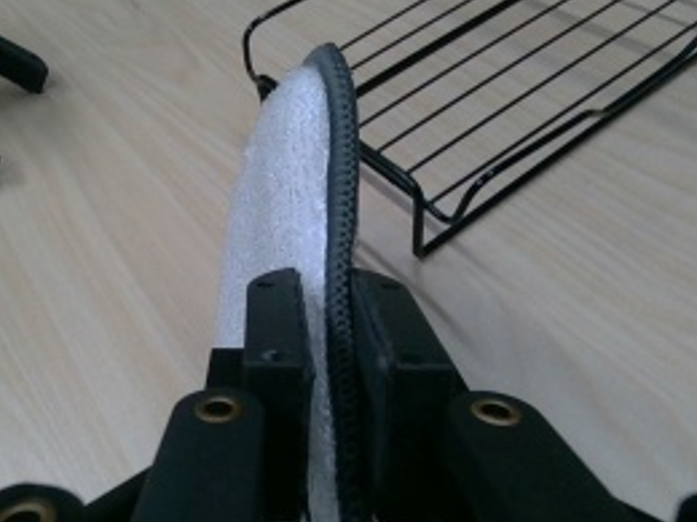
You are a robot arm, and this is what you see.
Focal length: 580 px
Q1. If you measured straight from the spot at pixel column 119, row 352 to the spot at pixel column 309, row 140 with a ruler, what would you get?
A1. 0.150 metres.

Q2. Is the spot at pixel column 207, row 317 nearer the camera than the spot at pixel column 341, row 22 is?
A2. Yep.

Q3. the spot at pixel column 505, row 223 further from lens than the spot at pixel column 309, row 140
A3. Yep.

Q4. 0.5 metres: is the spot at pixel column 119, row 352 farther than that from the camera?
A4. Nope.

